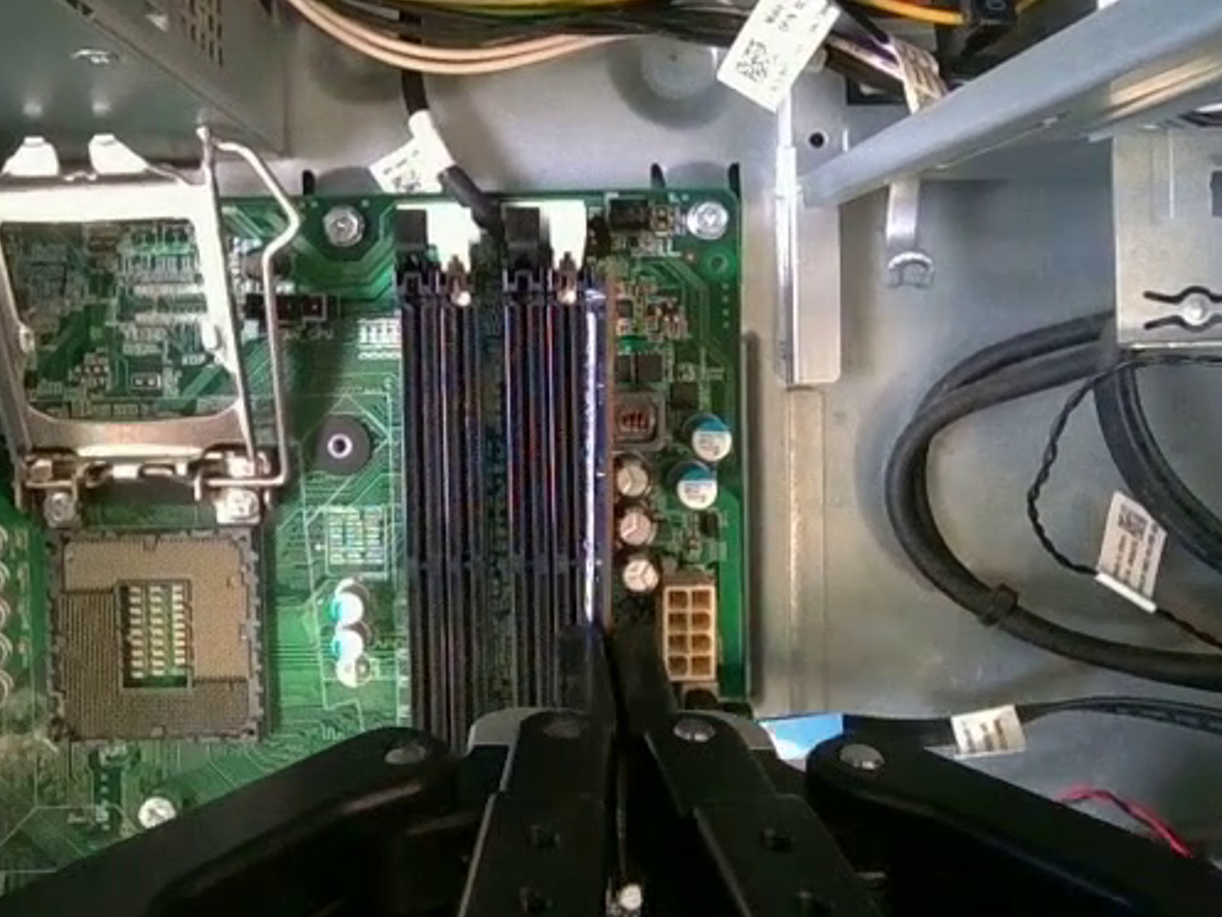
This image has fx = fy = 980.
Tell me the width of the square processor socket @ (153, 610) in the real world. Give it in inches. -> It measures about 1.6 in.
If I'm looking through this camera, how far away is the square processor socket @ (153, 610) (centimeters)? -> Estimated at 19.2 cm.
